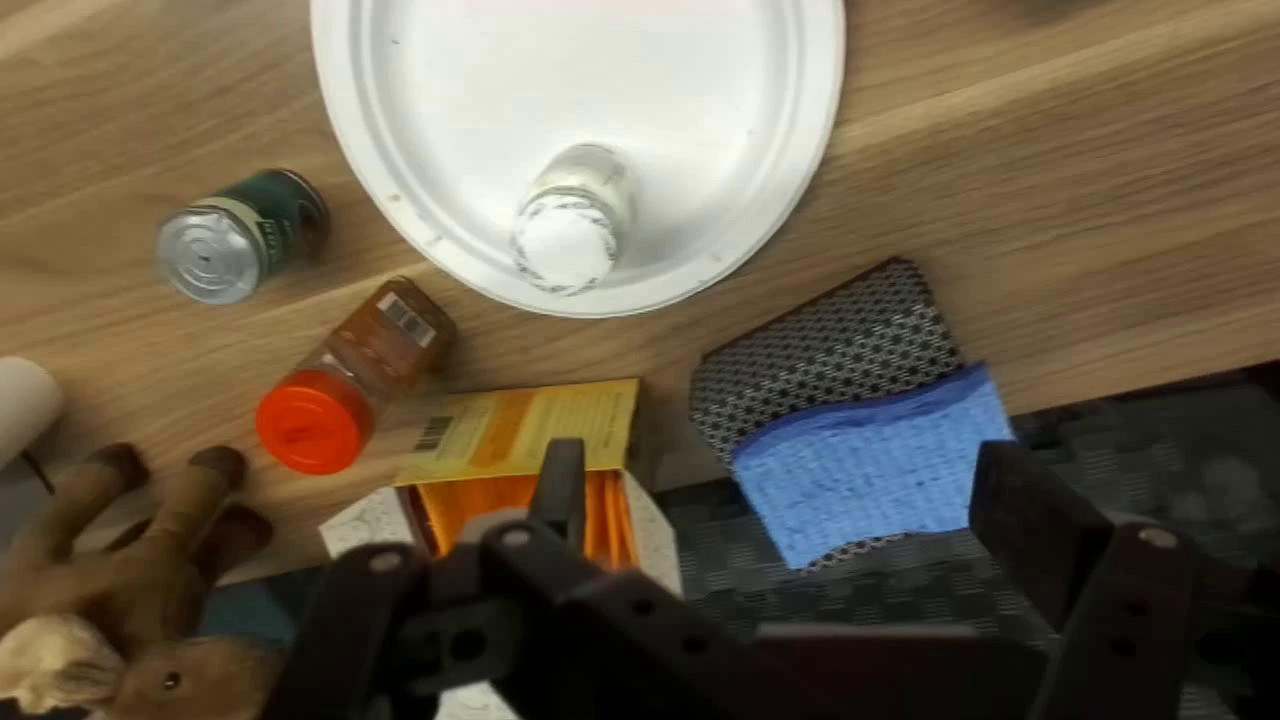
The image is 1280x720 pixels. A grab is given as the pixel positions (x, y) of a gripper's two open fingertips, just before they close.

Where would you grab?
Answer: [[197, 172], [293, 295]]

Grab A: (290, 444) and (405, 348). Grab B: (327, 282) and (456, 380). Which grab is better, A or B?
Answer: A

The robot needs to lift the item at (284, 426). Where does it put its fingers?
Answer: [[276, 348], [400, 439]]

